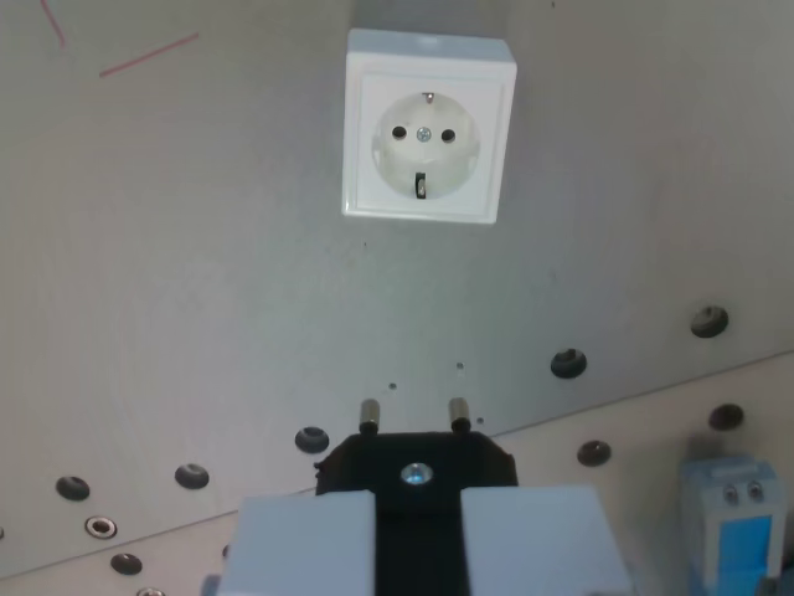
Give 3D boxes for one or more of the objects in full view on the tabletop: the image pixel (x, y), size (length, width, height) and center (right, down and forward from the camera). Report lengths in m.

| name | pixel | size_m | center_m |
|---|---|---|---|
| white power socket | [427, 117] | [0.061, 0.059, 0.052] | [0.010, -0.069, 0.300] |

